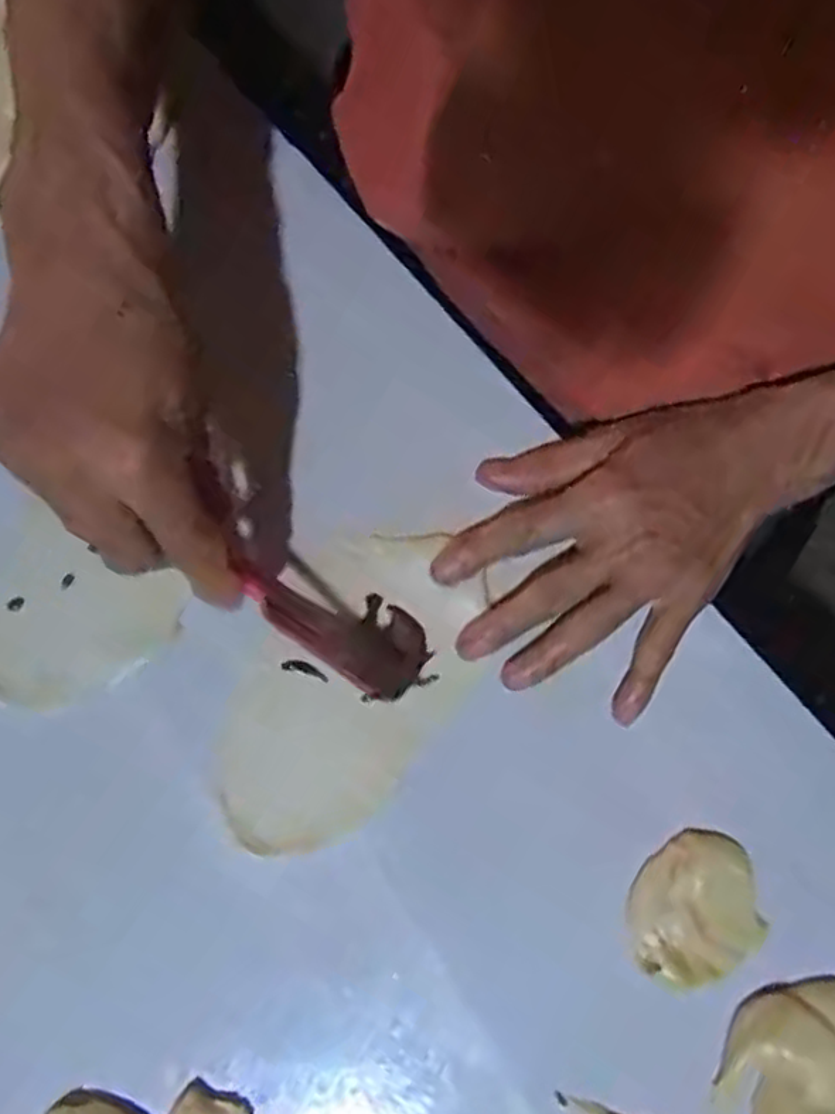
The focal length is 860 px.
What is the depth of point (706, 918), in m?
0.361
